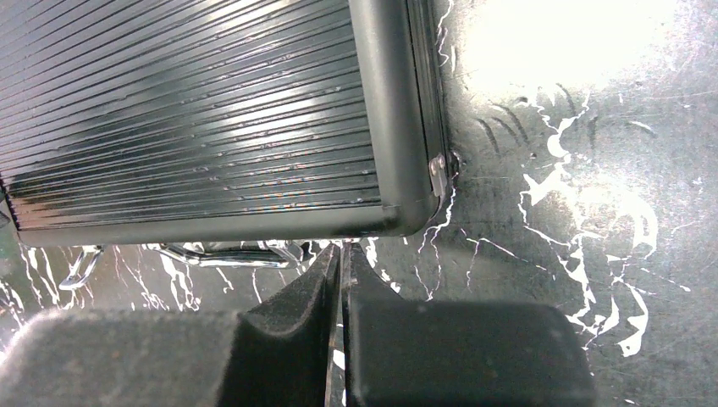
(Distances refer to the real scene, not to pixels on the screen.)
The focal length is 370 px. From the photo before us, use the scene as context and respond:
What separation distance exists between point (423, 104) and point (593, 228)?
96mm

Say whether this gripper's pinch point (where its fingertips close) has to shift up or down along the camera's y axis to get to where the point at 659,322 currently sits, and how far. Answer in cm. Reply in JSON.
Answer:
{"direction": "down", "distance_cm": 3.4}

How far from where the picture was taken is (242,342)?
43 mm

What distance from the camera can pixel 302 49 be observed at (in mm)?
133

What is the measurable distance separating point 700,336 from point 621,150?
0.287 ft

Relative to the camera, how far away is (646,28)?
0.138 meters

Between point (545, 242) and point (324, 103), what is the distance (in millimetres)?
121

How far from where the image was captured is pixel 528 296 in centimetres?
18.2

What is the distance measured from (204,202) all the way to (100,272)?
0.253 meters

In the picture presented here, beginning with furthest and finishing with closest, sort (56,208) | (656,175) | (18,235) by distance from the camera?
1. (18,235)
2. (56,208)
3. (656,175)

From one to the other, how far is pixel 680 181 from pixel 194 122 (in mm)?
204

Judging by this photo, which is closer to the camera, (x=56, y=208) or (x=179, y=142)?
(x=179, y=142)

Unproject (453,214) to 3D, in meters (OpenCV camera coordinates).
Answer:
(0.048, 0.004, 0.187)

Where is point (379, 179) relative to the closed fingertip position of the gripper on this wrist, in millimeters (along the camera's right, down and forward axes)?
(15, -27, -19)

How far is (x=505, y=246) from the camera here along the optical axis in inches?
7.11

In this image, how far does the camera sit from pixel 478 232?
0.184 meters

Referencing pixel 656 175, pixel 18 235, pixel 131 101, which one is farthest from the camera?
pixel 18 235

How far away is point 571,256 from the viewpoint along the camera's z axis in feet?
0.555

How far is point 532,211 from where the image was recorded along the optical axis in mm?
171

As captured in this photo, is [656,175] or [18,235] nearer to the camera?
[656,175]

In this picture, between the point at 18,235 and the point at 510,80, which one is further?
the point at 18,235

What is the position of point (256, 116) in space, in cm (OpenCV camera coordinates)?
(-4.2, -3.6, 14.7)

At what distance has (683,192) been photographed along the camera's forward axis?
14.6 centimetres

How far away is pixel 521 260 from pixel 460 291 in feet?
0.119

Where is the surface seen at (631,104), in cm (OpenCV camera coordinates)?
(10.9, -4.1, 14.5)

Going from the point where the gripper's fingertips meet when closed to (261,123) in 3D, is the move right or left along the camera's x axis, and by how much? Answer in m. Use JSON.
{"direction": "left", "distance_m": 0.032}

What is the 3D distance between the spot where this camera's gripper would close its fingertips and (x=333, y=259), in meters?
0.020
